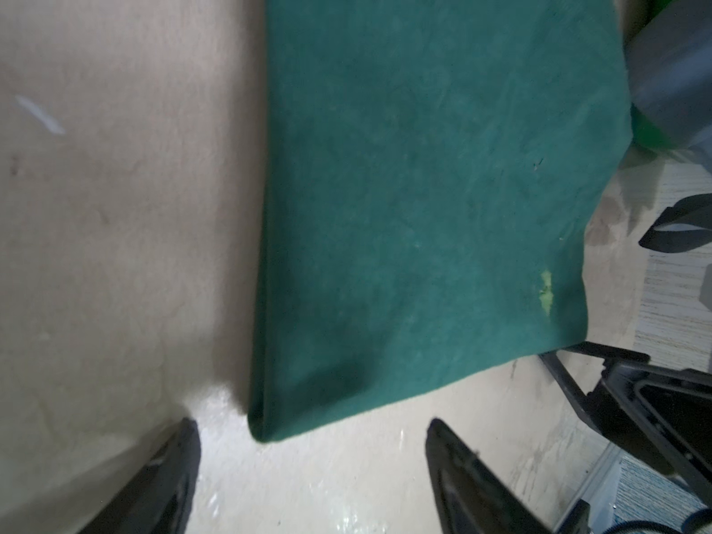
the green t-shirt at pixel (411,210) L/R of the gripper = Right.
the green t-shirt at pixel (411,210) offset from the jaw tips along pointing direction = 0.043 meters.
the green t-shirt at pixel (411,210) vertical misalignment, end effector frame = Up: 0.054 meters.
